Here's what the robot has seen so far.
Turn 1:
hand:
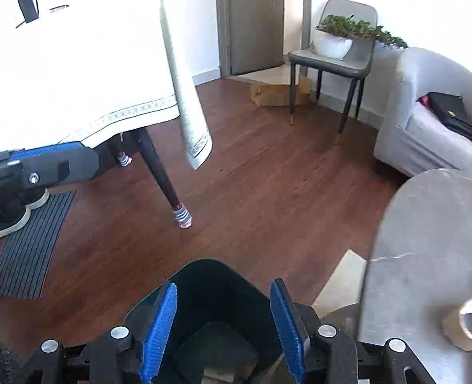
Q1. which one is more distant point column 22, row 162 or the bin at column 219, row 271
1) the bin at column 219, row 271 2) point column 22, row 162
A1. 1)

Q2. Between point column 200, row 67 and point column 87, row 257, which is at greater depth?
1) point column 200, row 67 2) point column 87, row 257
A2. 1)

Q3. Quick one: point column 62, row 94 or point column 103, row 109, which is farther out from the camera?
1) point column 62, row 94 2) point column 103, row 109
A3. 2)

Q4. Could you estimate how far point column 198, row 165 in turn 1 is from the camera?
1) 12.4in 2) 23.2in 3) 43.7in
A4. 2)

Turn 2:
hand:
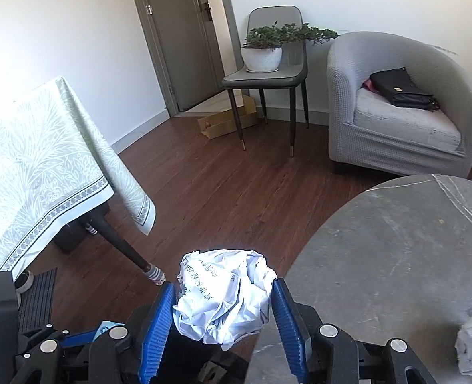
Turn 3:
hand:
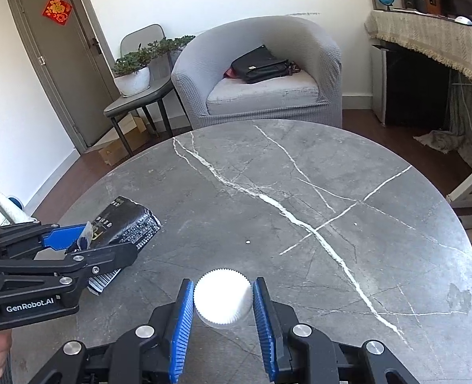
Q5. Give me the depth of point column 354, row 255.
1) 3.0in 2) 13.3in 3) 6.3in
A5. 3)

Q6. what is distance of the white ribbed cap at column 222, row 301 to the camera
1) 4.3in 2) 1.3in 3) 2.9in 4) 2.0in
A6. 1)

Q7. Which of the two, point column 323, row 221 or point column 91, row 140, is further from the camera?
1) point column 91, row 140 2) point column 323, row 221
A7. 1)

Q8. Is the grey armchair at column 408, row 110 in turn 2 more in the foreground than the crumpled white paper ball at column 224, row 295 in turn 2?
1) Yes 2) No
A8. 2)

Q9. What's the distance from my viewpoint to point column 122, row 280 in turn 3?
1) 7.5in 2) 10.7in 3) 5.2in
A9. 1)

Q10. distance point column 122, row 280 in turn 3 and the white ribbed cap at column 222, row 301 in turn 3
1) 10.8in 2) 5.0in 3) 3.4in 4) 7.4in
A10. 2)

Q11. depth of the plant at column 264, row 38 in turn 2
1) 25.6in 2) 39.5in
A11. 2)

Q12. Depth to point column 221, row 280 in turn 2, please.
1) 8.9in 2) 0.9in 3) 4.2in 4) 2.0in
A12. 3)

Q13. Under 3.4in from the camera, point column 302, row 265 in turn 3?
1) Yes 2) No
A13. 2)

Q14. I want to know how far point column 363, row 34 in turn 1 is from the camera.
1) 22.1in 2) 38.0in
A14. 2)

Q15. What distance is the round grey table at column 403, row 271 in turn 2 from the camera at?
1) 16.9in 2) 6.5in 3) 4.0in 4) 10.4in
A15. 2)

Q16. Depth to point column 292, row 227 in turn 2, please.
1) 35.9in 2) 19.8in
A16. 1)

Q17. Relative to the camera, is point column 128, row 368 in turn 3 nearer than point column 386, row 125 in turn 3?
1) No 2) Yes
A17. 2)

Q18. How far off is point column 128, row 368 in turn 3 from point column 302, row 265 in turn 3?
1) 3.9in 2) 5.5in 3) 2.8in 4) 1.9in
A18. 2)

